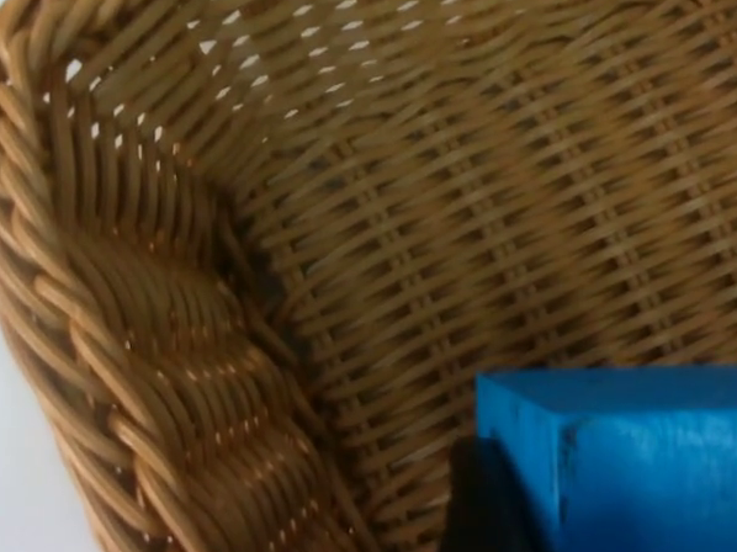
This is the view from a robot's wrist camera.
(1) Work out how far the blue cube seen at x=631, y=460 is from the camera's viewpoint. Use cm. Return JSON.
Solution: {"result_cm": 8.8}
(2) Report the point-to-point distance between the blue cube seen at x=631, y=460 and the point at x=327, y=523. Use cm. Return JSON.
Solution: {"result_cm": 8.3}
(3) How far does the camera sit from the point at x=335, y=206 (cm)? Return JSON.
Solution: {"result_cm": 17.6}
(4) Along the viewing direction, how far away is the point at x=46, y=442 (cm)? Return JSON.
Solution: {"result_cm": 17.5}
